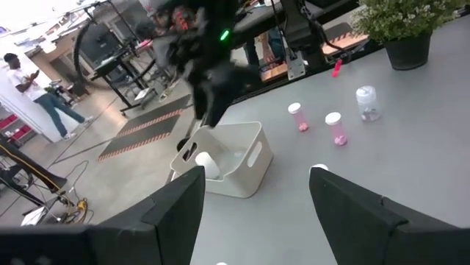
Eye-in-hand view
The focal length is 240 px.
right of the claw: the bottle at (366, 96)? yes
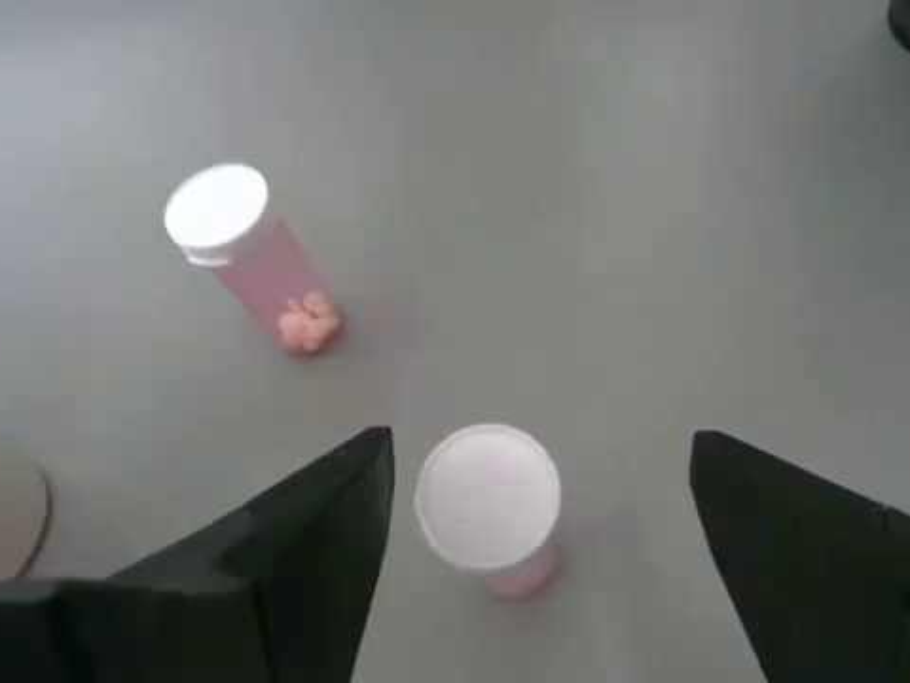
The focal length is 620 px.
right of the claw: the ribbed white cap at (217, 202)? no
